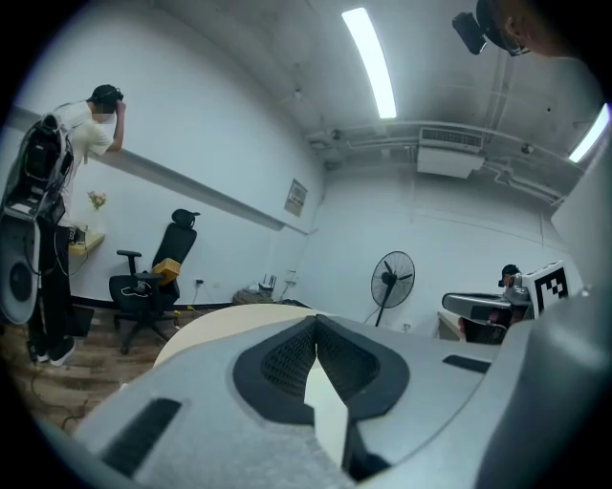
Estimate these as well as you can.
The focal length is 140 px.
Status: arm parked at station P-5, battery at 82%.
The spot at pixel <404, 158> or the spot at pixel <393, 135>: which one is nearer the camera? -> The spot at pixel <393, 135>
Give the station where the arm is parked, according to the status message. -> P-5
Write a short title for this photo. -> Gripper's view of a workroom
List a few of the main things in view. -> Gripper, people, office chair, fan, table, ceiling lights
Depth estimate for the spot at pixel <419, 163>, please. [m] No need to be exact. -> Roughly 1.7m
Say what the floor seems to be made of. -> The floor seems to be made of wood or wood-look planks.
Can you tell how far the spot at pixel <297, 283> is from the camera (m)? No need to be exact. -> Roughly 2.7m
Depth of the tabletop @ <211, 329> from the viewer (m)? No need to be exact. -> Roughly 0.4m
